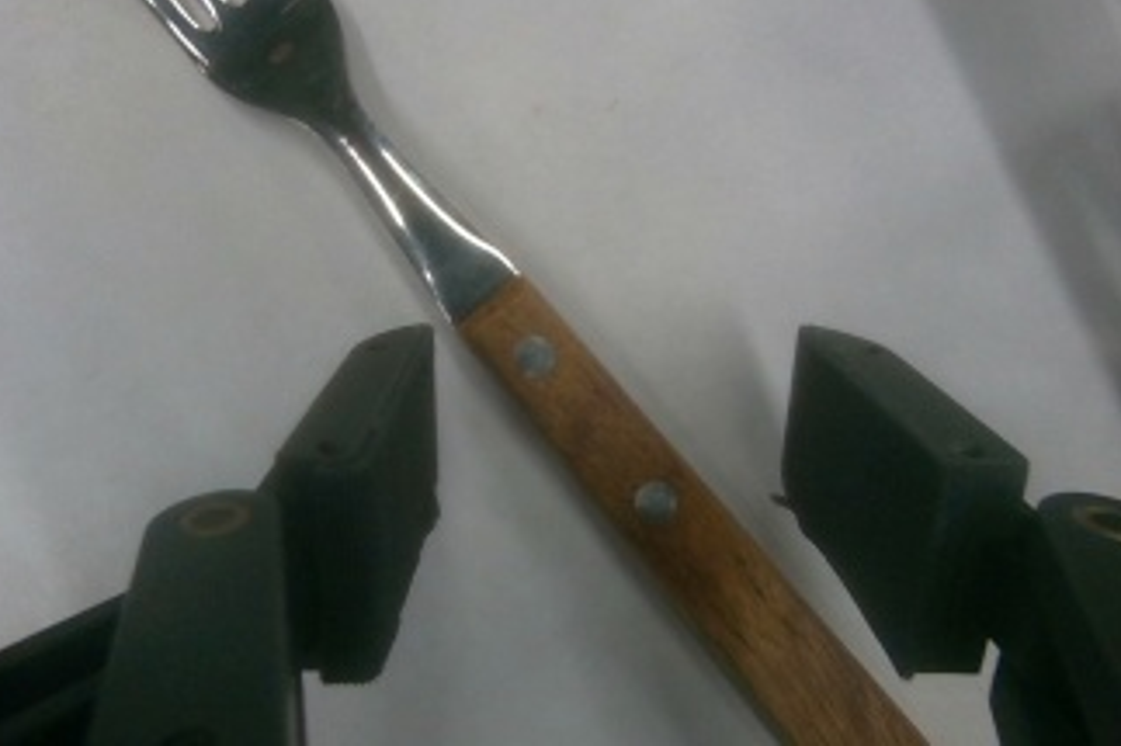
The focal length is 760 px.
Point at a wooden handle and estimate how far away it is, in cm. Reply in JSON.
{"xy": [817, 699], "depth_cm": 10.6}
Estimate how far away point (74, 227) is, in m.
0.124
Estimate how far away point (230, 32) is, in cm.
12.2
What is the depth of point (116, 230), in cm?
12.4
